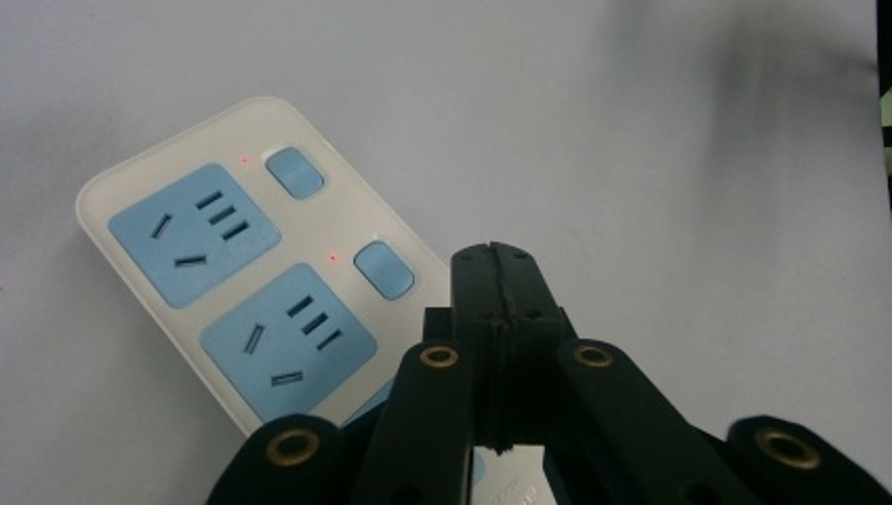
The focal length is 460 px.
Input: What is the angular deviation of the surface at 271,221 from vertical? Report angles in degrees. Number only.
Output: 88
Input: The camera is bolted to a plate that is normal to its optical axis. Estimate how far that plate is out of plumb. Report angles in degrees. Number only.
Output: 64
